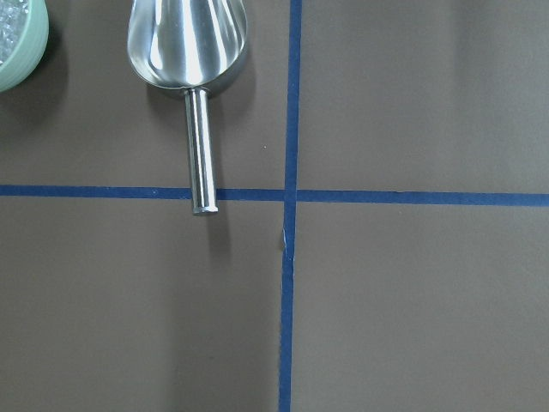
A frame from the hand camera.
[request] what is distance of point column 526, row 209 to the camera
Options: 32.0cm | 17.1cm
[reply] 32.0cm
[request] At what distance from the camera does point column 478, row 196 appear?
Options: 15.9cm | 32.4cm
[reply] 32.4cm
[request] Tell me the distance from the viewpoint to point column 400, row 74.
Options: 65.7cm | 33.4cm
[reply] 33.4cm
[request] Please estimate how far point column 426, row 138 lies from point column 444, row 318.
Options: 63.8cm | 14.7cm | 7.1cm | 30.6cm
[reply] 14.7cm
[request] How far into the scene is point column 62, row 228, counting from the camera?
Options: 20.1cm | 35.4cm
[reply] 35.4cm
